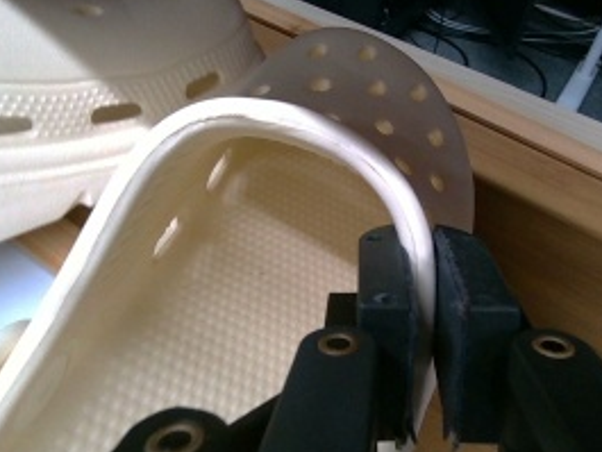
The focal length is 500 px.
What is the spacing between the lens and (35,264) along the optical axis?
226 mm

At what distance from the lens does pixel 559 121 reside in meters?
0.333

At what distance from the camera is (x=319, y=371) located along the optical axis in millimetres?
64

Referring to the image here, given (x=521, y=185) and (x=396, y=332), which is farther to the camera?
(x=521, y=185)

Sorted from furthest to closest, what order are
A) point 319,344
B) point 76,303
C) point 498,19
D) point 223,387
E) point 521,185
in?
point 498,19 > point 521,185 > point 223,387 > point 76,303 > point 319,344

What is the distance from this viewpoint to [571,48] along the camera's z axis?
1.806 m

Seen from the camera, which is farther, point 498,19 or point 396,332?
point 498,19

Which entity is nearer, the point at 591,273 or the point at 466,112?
the point at 591,273

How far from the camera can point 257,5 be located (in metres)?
0.358

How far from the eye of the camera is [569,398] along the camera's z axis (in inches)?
2.14

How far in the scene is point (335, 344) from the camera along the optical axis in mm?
71

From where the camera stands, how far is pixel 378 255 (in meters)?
0.092

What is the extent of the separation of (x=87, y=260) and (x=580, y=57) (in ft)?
6.829

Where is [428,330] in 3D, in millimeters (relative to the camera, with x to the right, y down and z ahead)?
(23, 19, 88)

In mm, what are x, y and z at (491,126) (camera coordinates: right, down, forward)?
(114, -60, 284)

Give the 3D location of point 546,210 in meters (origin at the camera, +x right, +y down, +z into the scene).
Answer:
(0.127, -0.008, 0.241)

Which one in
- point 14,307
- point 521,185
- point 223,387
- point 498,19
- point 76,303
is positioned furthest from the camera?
point 498,19

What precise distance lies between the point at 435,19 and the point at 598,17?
640 millimetres

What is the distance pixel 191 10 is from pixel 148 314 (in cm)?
12.7

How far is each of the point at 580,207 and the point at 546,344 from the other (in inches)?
8.30

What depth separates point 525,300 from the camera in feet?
0.674

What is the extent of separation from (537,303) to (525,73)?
1752 mm

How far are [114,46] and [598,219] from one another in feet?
0.772
